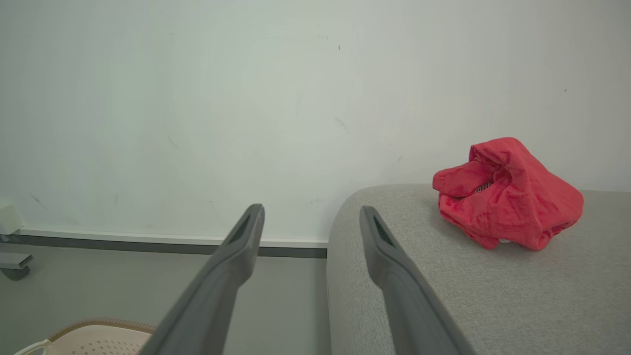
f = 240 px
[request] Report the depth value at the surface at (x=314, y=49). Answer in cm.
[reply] 52.1 centimetres
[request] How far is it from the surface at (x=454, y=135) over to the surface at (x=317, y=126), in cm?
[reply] 34.7 centimetres
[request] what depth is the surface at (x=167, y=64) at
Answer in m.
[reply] 0.537 metres
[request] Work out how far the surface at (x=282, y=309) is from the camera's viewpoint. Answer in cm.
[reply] 62.5 centimetres
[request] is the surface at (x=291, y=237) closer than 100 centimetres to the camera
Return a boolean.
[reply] true
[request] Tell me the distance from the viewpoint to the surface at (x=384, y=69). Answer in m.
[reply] 0.538 metres
